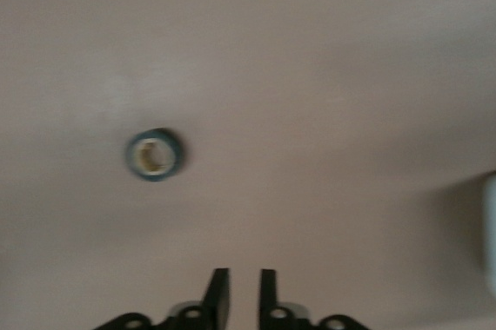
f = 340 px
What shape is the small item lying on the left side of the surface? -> It is round like a ring, with a hole in the middle.
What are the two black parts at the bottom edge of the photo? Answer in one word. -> Gripper
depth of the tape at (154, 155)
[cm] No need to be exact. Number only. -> 35
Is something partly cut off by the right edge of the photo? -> Yes, a pale object is only partly in view at the right edge.
